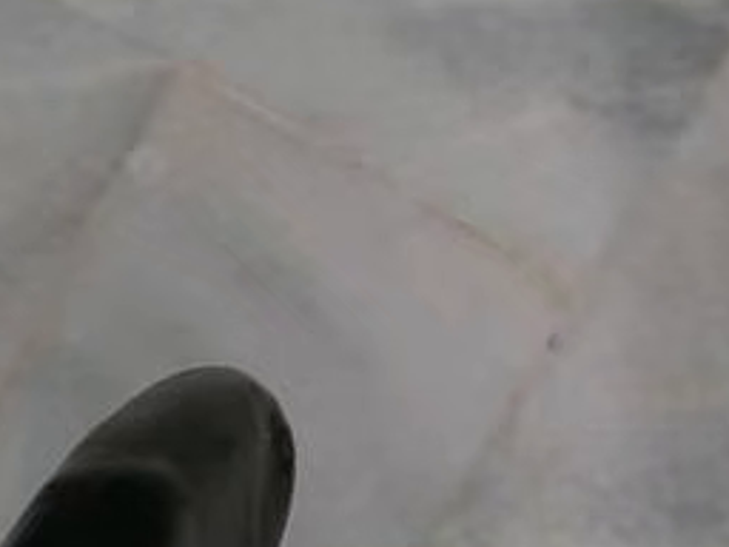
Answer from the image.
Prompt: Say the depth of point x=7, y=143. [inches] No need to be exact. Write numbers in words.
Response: Twenty-seven inches

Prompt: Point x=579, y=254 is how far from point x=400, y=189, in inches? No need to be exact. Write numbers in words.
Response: Four inches

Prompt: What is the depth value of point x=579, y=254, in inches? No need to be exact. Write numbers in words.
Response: Twenty-six inches

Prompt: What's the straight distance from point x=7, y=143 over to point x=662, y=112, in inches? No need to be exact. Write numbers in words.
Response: Fifteen inches

